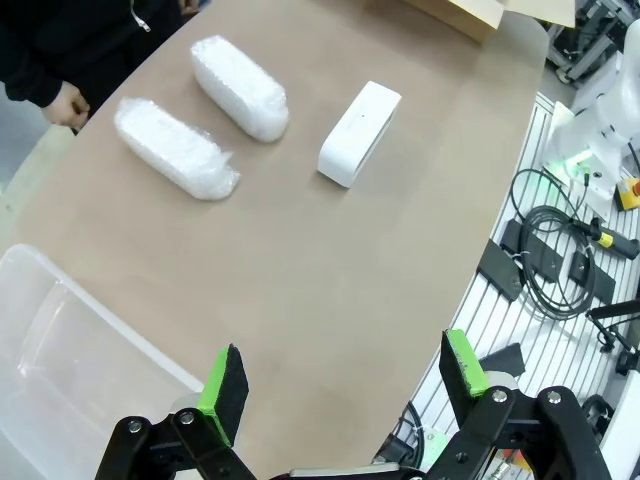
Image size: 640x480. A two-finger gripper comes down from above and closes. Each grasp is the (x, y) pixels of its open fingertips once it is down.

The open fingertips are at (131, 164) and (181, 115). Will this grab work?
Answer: Yes

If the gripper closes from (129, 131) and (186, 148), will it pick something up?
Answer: No

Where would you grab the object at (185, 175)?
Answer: [[149, 177], [183, 117]]

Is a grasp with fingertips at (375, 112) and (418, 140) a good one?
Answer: No

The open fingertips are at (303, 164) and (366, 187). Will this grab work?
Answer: No

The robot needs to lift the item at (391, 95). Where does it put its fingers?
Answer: [[336, 119], [382, 144]]

